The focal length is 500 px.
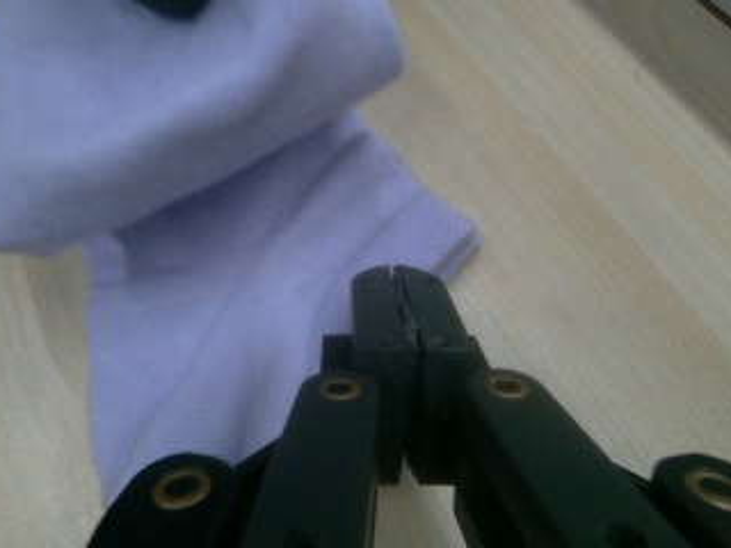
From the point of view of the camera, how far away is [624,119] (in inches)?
5.63

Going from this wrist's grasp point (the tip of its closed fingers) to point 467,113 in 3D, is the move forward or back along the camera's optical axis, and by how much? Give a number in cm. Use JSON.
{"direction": "forward", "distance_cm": 3.2}

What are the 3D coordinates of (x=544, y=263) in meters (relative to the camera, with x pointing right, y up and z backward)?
(0.045, 0.003, -0.127)

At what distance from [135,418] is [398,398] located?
2.69 inches

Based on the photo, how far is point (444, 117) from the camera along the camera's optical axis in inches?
5.69

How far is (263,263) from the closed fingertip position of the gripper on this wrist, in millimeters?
30

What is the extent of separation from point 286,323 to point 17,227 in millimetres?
56

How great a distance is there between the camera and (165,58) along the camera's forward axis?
0.093 meters

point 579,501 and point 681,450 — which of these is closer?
point 579,501

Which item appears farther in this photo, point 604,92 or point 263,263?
point 604,92

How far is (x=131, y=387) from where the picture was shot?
4.56 inches

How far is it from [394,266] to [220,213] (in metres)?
0.054

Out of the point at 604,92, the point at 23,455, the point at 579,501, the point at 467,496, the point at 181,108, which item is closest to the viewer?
the point at 579,501

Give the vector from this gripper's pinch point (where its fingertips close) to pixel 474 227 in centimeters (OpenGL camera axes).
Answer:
(2.3, 1.9, -1.6)

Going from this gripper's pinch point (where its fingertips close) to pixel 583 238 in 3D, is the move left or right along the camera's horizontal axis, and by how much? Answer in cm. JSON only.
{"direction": "right", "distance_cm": 5.1}

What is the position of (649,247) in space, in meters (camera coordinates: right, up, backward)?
(0.072, 0.007, -0.128)

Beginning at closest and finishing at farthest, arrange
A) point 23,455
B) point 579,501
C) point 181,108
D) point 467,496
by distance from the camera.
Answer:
point 579,501
point 467,496
point 181,108
point 23,455

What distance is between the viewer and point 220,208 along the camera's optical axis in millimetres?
128

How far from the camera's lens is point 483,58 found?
15.3 cm

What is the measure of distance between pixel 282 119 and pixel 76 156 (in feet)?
0.129

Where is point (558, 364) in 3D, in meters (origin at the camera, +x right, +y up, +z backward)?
(0.045, -0.021, -0.117)

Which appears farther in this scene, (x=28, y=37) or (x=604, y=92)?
(x=604, y=92)

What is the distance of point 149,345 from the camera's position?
0.120 m

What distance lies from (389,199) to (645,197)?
0.070m

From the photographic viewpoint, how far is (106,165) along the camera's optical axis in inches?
3.60

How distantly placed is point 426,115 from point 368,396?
10.3 cm

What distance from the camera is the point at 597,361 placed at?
11.7cm
